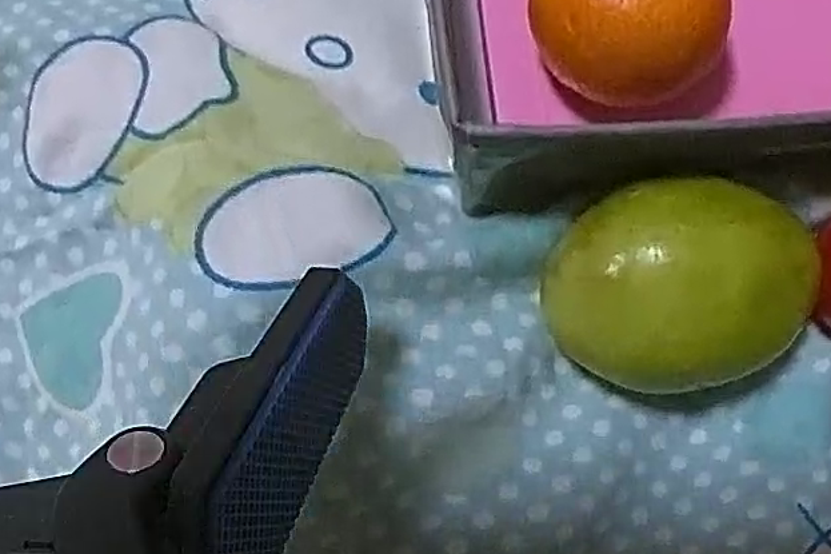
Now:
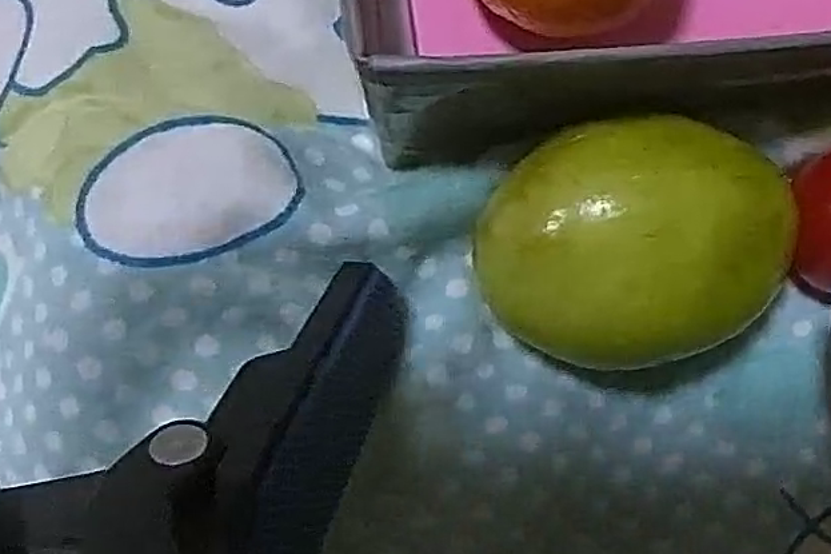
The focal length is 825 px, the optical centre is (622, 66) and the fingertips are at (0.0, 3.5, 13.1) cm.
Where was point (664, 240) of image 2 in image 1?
[705, 283]
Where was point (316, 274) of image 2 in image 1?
[404, 297]
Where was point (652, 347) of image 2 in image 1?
[692, 375]
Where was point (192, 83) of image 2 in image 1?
[295, 135]
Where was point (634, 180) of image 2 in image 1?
[681, 231]
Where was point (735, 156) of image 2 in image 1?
[767, 213]
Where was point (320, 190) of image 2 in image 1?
[410, 231]
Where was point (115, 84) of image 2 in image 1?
[227, 134]
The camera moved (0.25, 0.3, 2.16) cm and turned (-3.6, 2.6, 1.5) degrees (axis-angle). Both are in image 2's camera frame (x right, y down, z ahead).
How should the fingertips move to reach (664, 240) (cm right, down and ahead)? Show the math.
In image 1: (705, 283)
Lens distortion: too large to triangulate
Depth by eye ≈ 11.1 cm
Right of the camera = (x − centre x) × depth / focal length = (664 − 622) × 11.1 / 825 = 0.6 cm
Down from the camera = (y − centre y) × depth / focal length = (240 − 66) × 11.1 / 825 = 2.3 cm
Offset = (right, down, depth) − fingertips = (0.6, 2.3, 11.1) − (0.0, 3.5, 13.1) = (0.6, -1.2, -2.0) cm
Between the fingers? maybe
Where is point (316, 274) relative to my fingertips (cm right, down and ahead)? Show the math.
In image 1: (404, 297)
Lens distortion: too large to triangulate
Depth by eye ≈ 11.2 cm
Right of the camera ≈ -4.5 cm
Down from the camera ≈ 3.0 cm
Offset = (right, down, depth) − fingertips = (-4.5, 3.0, 11.2) − (0.0, 3.5, 13.1) = (-4.5, -0.5, -1.9) cm
Between the fingers? maybe
